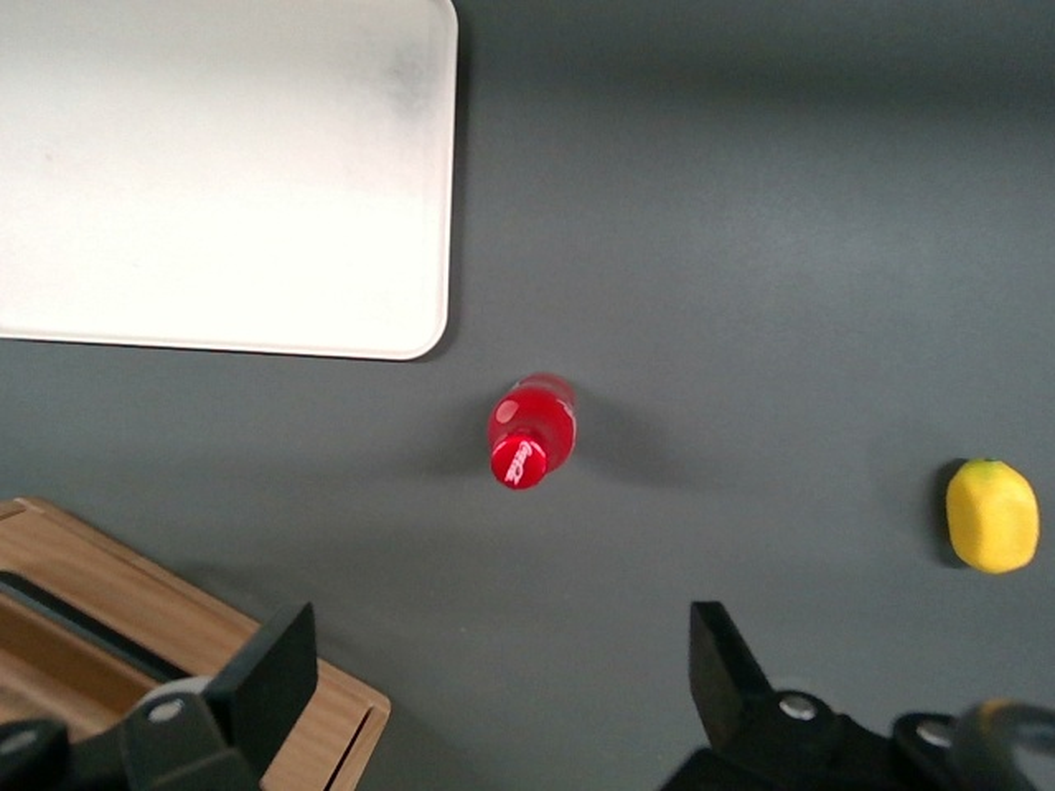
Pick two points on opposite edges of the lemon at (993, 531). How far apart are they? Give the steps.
Actual span ~ 7.8 cm
Endpoints: (993, 460), (993, 572)
Span in the image = 572 - 460 = 112 px
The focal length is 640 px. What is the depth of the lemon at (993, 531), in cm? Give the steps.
Depth = focal length * actual span / span in the image = 640 * 7.8 / 112 = 44.6 cm
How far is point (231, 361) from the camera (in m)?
0.49
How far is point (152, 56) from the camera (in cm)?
46.0
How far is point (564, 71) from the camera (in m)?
0.45
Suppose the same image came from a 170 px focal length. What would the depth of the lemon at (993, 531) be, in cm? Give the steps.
Depth = focal length * actual span / span in the image = 170 * 7.8 / 112 = 11.8 cm
